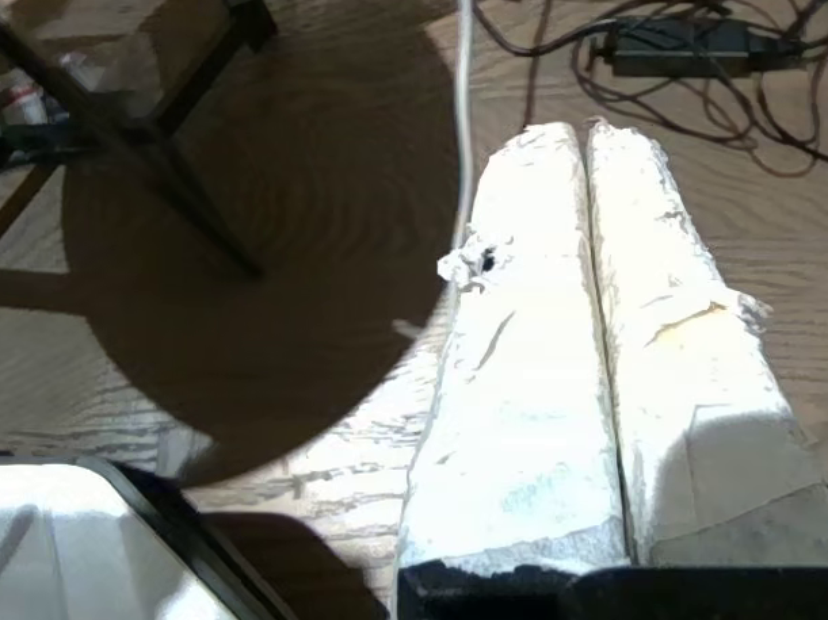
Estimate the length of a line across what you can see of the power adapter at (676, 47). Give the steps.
Real size ≈ 17.6 cm
Endpoints: (598, 47), (801, 47)
Size in pixels = 801 - 598 = 203 px
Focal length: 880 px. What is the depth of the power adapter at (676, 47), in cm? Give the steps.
Distance = focal length · real size / size in pixels = 880 · 17.6 / 203 = 76.3 cm
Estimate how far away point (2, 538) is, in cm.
44.7
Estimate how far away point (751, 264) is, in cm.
68.0
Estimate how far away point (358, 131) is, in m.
0.803
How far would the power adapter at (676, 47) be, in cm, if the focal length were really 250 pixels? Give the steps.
Distance = focal length · real size / size in pixels = 250 · 17.6 / 203 = 21.7 cm
